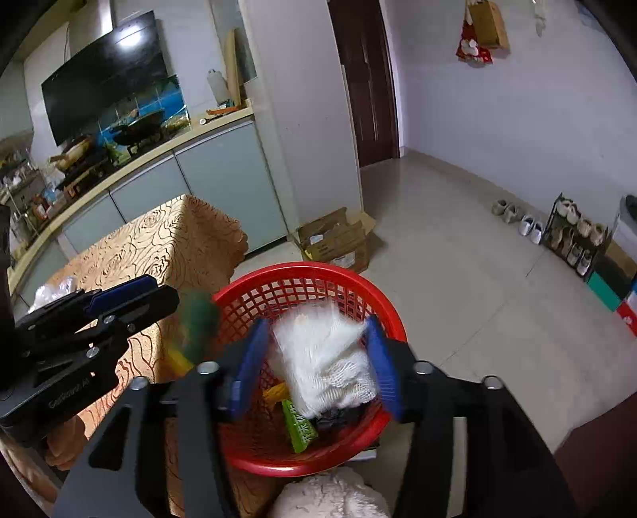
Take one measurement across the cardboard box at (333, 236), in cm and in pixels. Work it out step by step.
True size ≈ 30.3 cm
Endpoints: (298, 229), (367, 243)
Size in the image = √((367 − 298)² + (243 − 229)²) = 70 px
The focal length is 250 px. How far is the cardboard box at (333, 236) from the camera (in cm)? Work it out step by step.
Depth = focal length × true size ÷ size in the image = 250 × 30.3 ÷ 70 = 108.2 cm
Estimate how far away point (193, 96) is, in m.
1.110
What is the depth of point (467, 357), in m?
0.727
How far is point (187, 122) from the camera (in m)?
1.175
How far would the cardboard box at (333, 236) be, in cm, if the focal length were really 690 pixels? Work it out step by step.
Depth = focal length × true size ÷ size in the image = 690 × 30.3 ÷ 70 = 298.7 cm
